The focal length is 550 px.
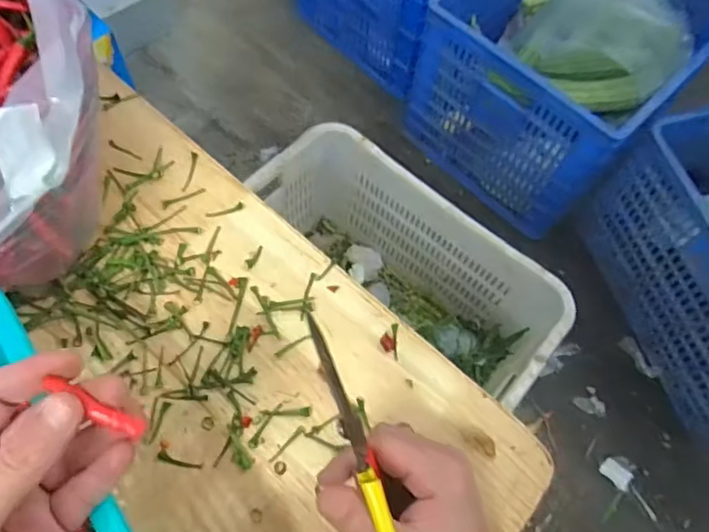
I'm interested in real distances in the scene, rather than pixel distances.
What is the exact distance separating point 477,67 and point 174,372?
0.947 meters

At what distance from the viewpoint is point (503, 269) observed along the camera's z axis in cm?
104.9

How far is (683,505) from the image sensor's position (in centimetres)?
120.6

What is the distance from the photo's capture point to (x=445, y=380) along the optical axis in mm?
426

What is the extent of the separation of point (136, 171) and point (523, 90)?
0.833m

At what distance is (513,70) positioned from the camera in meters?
1.070

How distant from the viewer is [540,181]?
1.231 meters

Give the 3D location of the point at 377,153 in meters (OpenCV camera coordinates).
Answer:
(0.044, -0.222, 1.087)

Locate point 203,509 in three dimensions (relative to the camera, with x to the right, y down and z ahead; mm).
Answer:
(-104, 167, 381)

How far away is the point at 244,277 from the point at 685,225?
3.131 ft

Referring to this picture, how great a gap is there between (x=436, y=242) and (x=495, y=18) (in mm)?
665

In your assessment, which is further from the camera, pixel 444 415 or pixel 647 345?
pixel 647 345

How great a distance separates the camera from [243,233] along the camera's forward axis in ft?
1.538

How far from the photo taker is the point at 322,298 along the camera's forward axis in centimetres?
44.8

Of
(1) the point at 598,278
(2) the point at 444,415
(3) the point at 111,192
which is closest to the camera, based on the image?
(2) the point at 444,415

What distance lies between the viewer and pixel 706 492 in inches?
46.52

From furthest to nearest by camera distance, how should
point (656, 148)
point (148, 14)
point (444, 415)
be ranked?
point (148, 14) → point (656, 148) → point (444, 415)

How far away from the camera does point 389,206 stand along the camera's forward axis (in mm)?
1157

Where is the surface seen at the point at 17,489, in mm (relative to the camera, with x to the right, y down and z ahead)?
(-134, 89, 218)

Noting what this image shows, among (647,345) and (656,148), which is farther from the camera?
(647,345)

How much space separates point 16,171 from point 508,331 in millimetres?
962

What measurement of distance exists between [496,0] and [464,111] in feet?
1.045

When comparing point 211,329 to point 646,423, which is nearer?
point 211,329
